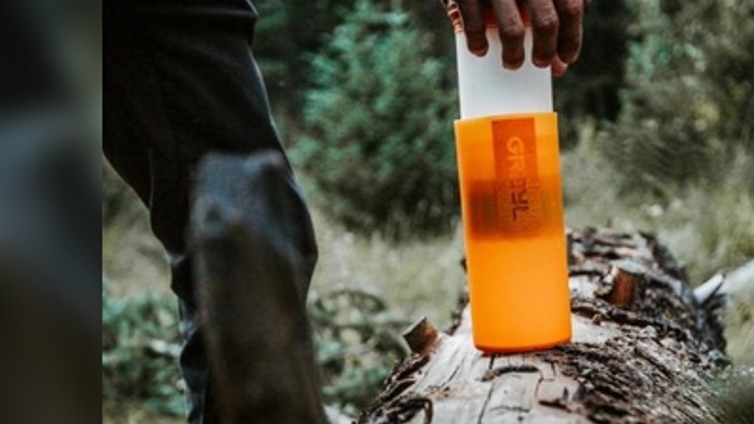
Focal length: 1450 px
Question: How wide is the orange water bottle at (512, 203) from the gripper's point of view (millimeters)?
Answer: Approximately 67 millimeters.

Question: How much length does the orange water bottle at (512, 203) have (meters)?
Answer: It measures roughly 0.228 meters.

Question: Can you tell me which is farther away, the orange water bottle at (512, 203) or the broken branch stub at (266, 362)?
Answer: The orange water bottle lies farther out.

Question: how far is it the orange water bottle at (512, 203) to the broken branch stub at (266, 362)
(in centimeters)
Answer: roughly 24.7 centimeters

